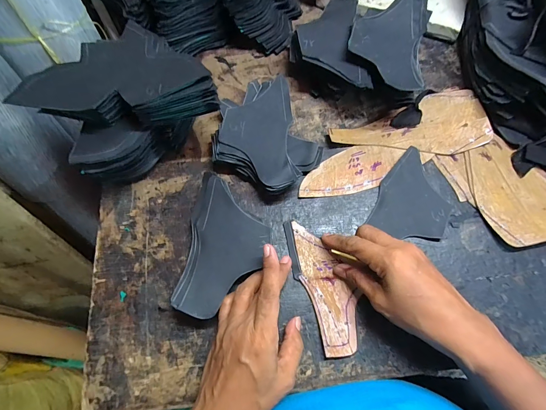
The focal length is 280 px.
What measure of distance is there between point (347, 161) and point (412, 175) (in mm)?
79

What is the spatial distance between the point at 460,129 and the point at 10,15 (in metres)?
0.550

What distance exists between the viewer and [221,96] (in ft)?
1.353

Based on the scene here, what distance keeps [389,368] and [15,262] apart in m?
0.603

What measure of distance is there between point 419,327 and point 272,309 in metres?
0.123

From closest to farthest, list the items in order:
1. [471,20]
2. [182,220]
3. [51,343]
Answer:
[182,220]
[471,20]
[51,343]

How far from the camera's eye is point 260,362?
9.31 inches

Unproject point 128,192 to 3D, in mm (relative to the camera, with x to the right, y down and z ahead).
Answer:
(-182, -16, 360)

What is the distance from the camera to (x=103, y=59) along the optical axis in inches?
11.95

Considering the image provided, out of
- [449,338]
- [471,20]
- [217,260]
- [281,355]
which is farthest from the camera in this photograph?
[471,20]

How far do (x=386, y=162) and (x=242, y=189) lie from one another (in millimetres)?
185

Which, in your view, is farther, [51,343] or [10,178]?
[51,343]

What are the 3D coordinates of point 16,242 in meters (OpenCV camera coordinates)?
(-0.402, 0.058, 0.447)

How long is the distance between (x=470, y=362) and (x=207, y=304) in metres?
0.228

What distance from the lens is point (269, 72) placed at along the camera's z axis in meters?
0.424

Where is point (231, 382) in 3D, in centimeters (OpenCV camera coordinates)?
(-3.4, 14.6, 23.4)

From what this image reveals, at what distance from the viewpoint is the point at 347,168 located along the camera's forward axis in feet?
1.184

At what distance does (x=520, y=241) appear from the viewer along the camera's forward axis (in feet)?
1.013

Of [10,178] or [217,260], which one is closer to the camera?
[217,260]

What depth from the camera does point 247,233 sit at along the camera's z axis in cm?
31.0

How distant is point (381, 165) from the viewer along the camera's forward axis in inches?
14.18

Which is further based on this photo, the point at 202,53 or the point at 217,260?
the point at 202,53

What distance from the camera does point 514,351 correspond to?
231 mm
